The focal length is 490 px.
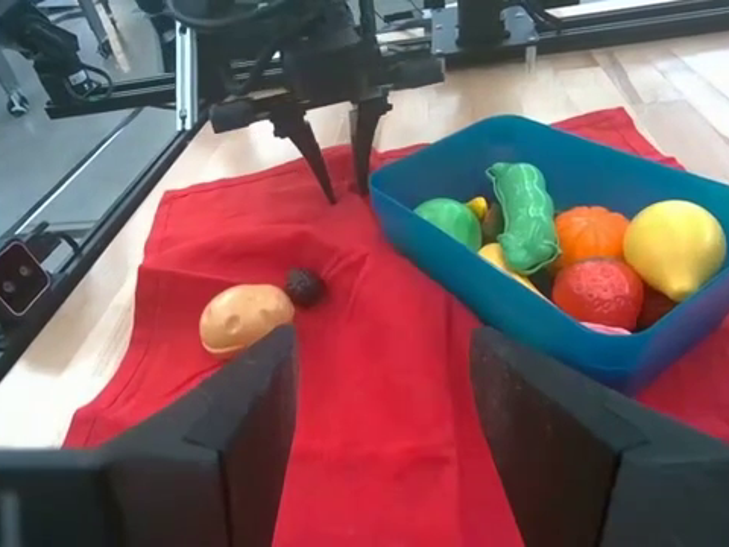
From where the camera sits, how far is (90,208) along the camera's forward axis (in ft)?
7.446

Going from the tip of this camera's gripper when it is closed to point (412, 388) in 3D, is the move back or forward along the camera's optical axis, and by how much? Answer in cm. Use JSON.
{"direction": "forward", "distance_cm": 15.4}

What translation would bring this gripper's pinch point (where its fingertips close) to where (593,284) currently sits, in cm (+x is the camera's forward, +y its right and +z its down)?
(13.1, 10.4, -1.3)

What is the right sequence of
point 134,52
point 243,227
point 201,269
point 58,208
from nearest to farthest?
1. point 201,269
2. point 243,227
3. point 58,208
4. point 134,52

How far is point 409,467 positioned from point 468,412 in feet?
0.137

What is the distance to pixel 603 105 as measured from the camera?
1.592ft

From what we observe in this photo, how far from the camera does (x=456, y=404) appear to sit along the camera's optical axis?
0.251m

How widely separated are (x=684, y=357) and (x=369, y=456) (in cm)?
16.6

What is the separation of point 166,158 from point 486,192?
1.195 feet

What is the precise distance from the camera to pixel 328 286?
0.335 meters

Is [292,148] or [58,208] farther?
[58,208]

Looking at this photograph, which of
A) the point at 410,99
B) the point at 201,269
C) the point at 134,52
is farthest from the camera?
the point at 134,52

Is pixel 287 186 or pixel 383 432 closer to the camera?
pixel 383 432

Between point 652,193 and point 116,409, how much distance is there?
34.3 centimetres

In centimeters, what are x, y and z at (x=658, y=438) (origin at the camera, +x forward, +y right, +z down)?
(6.2, 3.7, 2.1)

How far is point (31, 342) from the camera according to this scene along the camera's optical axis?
348 millimetres

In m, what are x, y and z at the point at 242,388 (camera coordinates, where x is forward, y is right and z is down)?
(0.072, -0.018, 0.017)

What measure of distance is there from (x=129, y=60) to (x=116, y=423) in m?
3.912

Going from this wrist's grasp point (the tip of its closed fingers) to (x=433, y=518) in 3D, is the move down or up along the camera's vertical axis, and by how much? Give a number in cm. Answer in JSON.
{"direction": "down", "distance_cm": 8.6}

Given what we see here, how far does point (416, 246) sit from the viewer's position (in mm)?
313

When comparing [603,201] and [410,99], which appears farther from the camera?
[410,99]

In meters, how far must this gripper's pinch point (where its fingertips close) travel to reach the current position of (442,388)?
0.160

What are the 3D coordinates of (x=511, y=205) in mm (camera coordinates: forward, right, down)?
(302, 89, -41)

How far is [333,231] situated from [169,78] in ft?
1.636

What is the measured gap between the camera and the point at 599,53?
1.930 ft

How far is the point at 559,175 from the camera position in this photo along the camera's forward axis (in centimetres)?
35.7

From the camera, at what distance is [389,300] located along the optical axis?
1.037 feet
